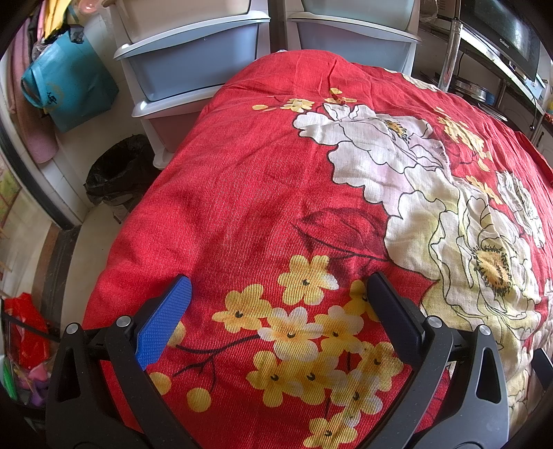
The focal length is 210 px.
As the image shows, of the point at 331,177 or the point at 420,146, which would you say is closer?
the point at 331,177

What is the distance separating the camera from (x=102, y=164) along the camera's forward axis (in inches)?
21.83

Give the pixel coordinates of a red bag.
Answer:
(33, 349)

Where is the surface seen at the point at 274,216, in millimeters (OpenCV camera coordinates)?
(-1, -2, 108)

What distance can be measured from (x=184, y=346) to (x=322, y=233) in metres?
0.09

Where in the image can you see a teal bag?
(69,86)

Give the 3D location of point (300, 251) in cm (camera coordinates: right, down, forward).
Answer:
(1.2, 1.5, 10.0)

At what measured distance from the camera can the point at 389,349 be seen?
0.242 ft

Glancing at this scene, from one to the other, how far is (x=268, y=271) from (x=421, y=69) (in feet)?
3.38

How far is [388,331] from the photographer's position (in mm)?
72

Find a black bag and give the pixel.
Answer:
(117, 172)

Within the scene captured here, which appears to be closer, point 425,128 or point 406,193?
point 406,193

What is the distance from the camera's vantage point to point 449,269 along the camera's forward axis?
3.47 inches

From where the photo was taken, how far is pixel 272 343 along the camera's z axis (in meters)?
0.08

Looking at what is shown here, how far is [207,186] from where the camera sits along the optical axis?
0.11 metres

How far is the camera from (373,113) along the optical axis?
0.18 meters

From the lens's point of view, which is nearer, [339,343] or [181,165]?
[339,343]

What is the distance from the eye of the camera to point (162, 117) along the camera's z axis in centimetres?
37.9

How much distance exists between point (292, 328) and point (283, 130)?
0.424ft

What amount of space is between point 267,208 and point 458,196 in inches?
5.71
